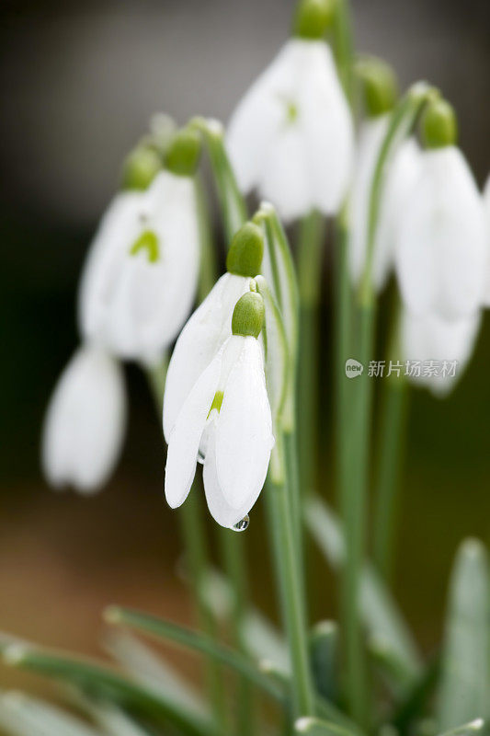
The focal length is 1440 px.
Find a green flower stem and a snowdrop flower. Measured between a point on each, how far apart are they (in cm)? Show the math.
Green flower stem: pixel (362, 405), depth ≈ 16.5 cm
Snowdrop flower: pixel (145, 262), depth ≈ 15.2 cm
Difference across the image ≈ 2.9 cm
Depth difference = 16.5 - 15.2 = 1.3 cm
Distance = √(difference across the image² + depth difference²) = √(2.9² + 1.3²) = 3.2 cm
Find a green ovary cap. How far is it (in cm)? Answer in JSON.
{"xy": [377, 86], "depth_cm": 16.6}
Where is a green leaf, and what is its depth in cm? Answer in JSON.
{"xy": [370, 592], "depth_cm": 20.0}
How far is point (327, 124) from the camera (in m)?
0.156
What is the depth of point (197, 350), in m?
0.132
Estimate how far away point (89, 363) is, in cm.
17.3
